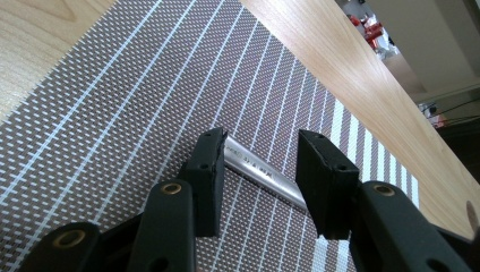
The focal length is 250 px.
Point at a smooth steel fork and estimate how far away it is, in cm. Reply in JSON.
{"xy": [262, 169], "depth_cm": 13.1}
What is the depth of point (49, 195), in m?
0.079
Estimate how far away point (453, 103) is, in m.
1.561
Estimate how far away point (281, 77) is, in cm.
16.5
